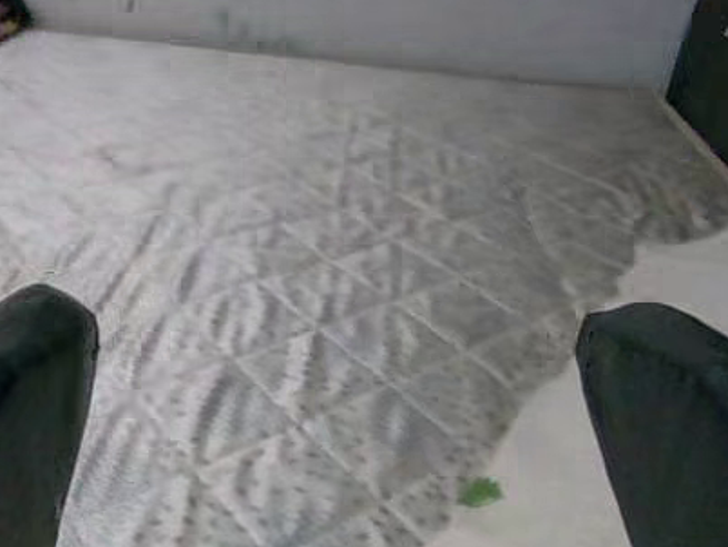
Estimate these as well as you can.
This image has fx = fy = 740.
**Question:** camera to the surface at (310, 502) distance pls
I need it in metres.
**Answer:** About 0.513m.

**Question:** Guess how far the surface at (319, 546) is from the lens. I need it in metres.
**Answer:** About 0.484m.

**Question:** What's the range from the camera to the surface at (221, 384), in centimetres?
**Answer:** About 60.0cm.

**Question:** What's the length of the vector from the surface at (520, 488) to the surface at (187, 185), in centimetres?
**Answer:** About 60.8cm.

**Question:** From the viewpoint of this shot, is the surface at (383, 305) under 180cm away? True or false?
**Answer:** True.

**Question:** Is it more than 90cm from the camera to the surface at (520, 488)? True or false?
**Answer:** False.

